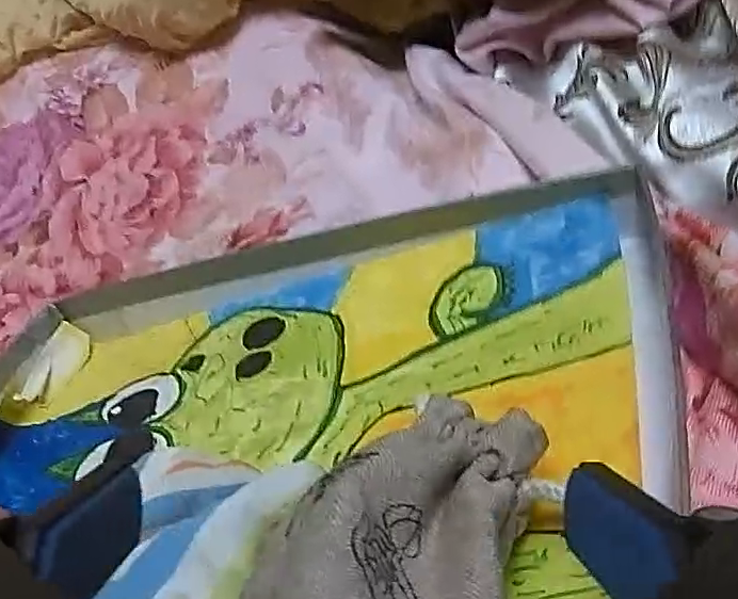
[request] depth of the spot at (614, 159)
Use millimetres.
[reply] It's about 366 mm away.
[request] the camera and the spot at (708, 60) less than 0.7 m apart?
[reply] Yes.
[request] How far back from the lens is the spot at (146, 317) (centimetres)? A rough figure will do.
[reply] 43 cm.
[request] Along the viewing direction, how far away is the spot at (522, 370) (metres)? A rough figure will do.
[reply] I'd estimate 0.29 m.
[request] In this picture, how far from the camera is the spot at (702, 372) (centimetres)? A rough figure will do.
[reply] Approximately 26 cm.
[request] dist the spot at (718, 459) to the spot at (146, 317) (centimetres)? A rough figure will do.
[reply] Best guess: 31 cm.
